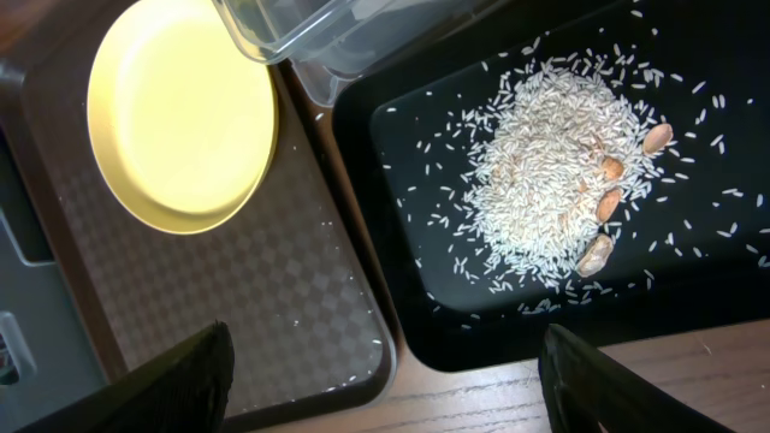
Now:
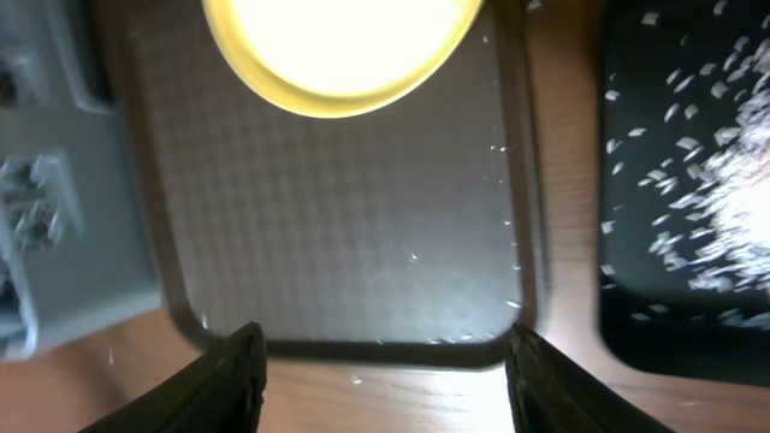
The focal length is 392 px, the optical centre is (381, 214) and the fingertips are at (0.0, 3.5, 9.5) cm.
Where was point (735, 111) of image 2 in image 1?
[466, 156]
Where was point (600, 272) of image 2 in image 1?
[427, 299]
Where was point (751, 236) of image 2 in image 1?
[511, 243]
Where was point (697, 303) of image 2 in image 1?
[498, 305]
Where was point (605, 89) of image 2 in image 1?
[380, 164]
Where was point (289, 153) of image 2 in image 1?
[189, 263]
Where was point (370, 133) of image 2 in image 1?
[239, 233]
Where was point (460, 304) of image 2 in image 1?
[341, 353]
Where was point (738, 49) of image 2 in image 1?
[450, 116]
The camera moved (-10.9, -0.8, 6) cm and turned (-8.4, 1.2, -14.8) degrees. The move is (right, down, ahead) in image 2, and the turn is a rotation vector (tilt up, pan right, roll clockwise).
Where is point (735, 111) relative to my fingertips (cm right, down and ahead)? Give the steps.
In image 1: (466, 156)
Lens distortion: small
Without the rotation = (466, 156) rotated by (8.4, -1.2, 14.8) degrees = (480, 120)
Disparity in x = 480 - 735 = -255 px
Pixels from centre = 480 - 381 = 99 px
Depth = (focal length × move right - pixels from centre × move ahead) / disparity = (392 × (-10.9) - 99 × 6) / (-255) = (-4272.8 - 594) / (-255) = -4866.8 / (-255) = 19.1 cm
Right of the camera ≈ 17.5 cm
Down from the camera ≈ -5.1 cm
From the fingertips = (right, down, depth) - fingertips = (17.5, -5.1, 19.1) - (0.0, 3.5, 9.5) = (17.5, -8.6, 9.6) cm
Would closing now pinch that exact spot? no
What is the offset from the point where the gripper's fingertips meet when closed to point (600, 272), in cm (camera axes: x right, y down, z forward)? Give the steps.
In image 1: (427, 299)
Lens distortion: small
Without the rotation = (427, 299) rotated by (8.4, -1.2, 14.8) degrees = (402, 248)
Disparity in x = 402 - 600 = -198 px
Pixels from centre = 402 - 381 = 21 px
Depth = (focal length × move right - pixels from centre × move ahead) / disparity = (392 × (-10.9) - 21 × 6) / (-198) = (-4272.8 - 126) / (-198) = -4398.8 / (-198) = 22.2 cm
Right of the camera = (x - centre x) × depth / focal length = (600 - 381) × 22.2 / 392 = 12.4 cm
Down from the camera = (y - centre y) × depth / focal length = (272 - 214) × 22.2 / 392 = 3.3 cm
From the fingertips = (right, down, depth) - fingertips = (12.4, 3.3, 22.2) - (0.0, 3.5, 9.5) = (12.4, -0.2, 12.7) cm
Would closing now pinch that exact spot? no
